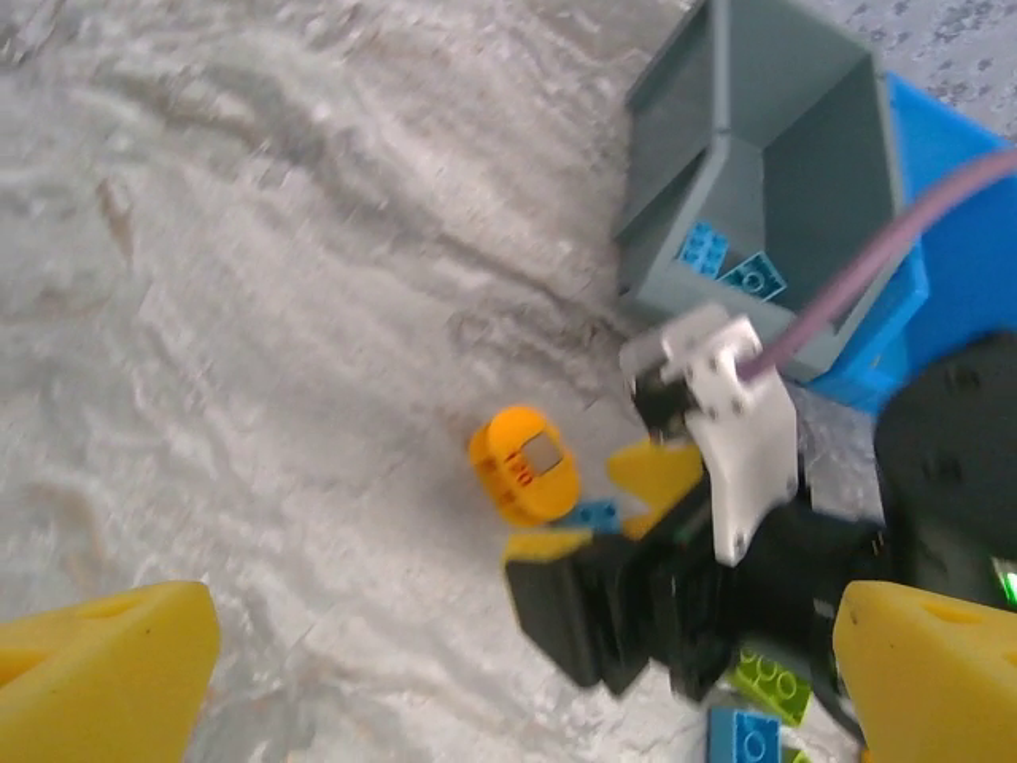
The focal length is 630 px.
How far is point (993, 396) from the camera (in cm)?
13.1
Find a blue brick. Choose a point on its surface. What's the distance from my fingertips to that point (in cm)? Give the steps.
Where the fingertips would meet: at (525, 617), depth ≈ 9.3 cm
Blue brick: at (742, 738), depth ≈ 33.1 cm
Ahead = object depth - fingertip depth = 33.1 - 9.3 = 23.8 cm
Right of the fingertips ≈ 12.0 cm
Down from the fingertips ≈ 15.6 cm
Straight-line distance = sqrt(ahead^2 + right^2 + down^2) = sqrt(23.8^2 + 12.0^2 + 15.6^2) = 30.9 cm
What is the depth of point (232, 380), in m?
0.313
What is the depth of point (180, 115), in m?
0.351
